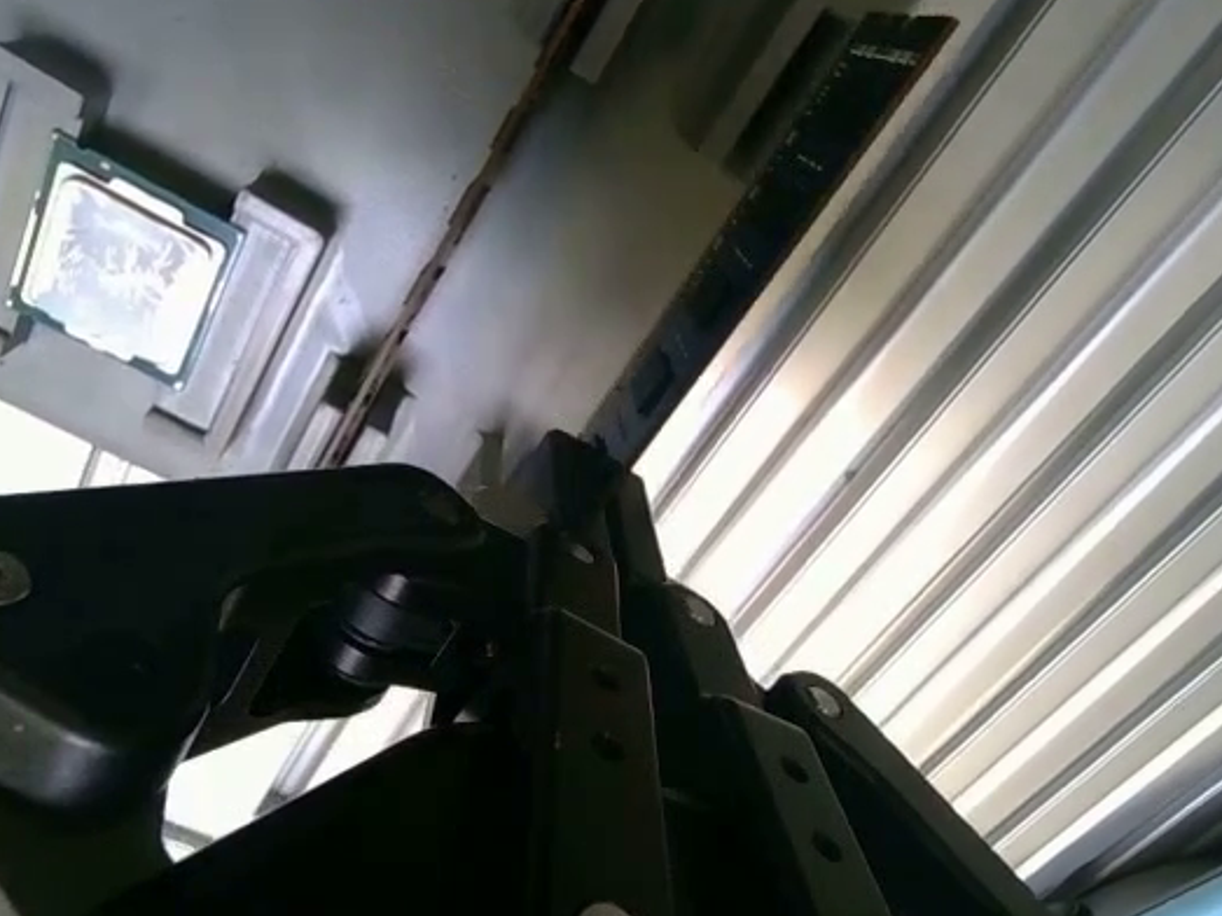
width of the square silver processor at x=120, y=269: 36 mm
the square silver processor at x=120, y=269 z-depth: 176 mm
